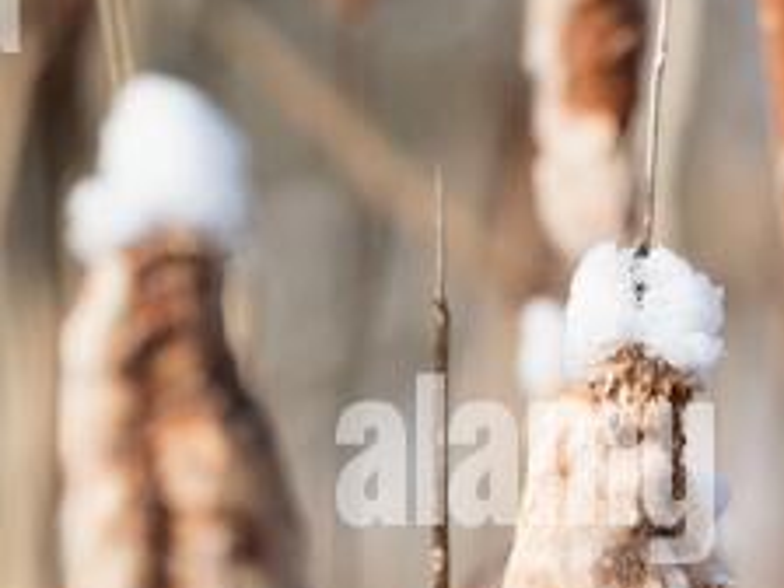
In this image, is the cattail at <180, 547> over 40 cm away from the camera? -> Yes
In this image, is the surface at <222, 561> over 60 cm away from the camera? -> Yes
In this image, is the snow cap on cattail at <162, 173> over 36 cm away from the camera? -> Yes
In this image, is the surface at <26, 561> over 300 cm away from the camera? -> No
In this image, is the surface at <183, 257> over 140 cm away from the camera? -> No
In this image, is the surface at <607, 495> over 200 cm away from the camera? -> No
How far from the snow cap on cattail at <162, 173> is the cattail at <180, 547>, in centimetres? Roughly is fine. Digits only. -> 8
